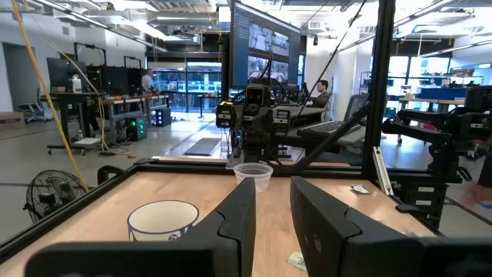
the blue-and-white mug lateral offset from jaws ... 13 cm left
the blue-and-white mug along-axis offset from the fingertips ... 19 cm
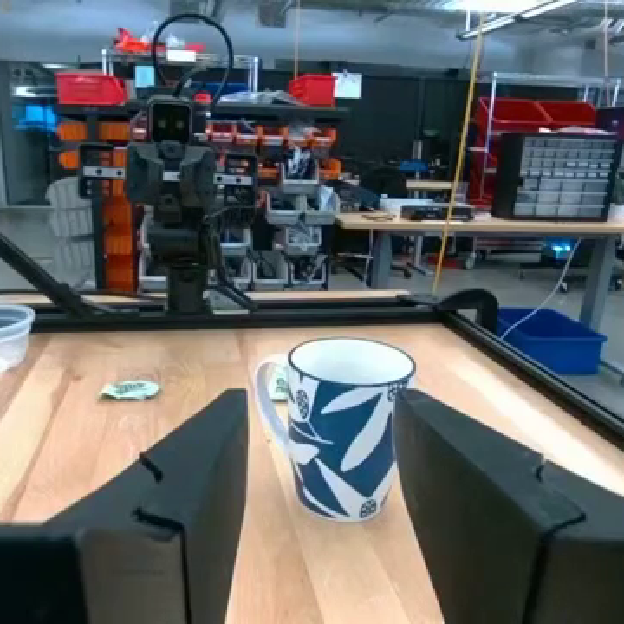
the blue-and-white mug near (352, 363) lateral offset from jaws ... 5 cm right
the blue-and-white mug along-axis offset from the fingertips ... 26 cm
